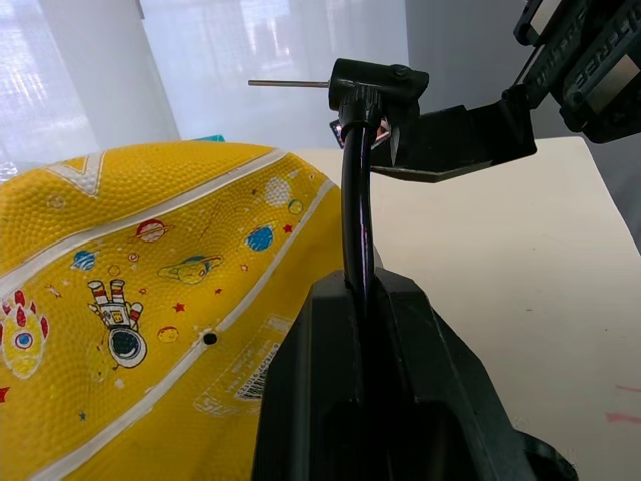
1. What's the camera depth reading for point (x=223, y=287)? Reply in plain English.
Looks like 17.9 centimetres.
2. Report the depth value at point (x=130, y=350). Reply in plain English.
The depth is 14.1 centimetres.
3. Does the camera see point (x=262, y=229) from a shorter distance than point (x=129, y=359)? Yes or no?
no
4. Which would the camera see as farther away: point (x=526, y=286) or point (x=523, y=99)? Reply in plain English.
Point (x=526, y=286) is further away.
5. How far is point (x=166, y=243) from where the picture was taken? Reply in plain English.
Roughly 16.2 centimetres from the viewpoint.
